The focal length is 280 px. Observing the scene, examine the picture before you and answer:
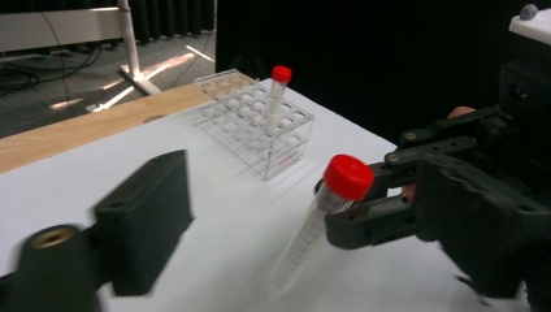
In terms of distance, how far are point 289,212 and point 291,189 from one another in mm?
39

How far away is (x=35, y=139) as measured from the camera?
0.381 m

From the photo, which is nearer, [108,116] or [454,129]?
[454,129]

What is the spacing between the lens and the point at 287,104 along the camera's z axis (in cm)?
37.8

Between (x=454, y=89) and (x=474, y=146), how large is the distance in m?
0.820

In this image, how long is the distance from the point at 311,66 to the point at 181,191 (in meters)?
1.247

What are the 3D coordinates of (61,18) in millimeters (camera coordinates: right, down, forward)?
(-1011, -652, 1325)

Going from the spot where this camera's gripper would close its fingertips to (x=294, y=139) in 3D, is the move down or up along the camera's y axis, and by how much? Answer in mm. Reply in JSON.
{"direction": "up", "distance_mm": 30}

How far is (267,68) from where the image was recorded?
151.5 centimetres

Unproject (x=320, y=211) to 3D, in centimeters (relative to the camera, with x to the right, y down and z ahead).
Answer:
(2.3, 2.8, 14.6)

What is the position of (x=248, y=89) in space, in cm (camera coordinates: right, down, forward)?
(-3.7, -9.5, 39.7)

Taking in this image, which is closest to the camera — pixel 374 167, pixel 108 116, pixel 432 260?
pixel 374 167

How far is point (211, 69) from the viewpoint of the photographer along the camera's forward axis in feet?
6.448

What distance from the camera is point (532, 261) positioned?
0.060 m

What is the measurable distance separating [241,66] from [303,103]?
43.60 inches

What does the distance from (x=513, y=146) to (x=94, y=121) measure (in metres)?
0.493

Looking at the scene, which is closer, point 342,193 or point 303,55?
point 342,193

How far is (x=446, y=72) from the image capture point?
833 millimetres

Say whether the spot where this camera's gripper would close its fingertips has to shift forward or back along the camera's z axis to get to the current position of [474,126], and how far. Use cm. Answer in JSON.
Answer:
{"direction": "forward", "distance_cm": 5.3}

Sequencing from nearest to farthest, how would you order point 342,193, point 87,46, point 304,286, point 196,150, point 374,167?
point 342,193, point 374,167, point 304,286, point 196,150, point 87,46

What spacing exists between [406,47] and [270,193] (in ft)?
2.609

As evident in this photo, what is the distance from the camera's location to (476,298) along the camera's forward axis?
0.285 meters

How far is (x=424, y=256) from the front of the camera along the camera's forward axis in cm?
31.4

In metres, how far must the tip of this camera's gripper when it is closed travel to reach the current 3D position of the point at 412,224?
0.063

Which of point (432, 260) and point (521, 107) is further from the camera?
point (432, 260)

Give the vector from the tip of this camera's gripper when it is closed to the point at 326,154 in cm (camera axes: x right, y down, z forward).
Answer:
(6.8, -1.1, 31.5)

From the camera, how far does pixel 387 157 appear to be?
0.165m
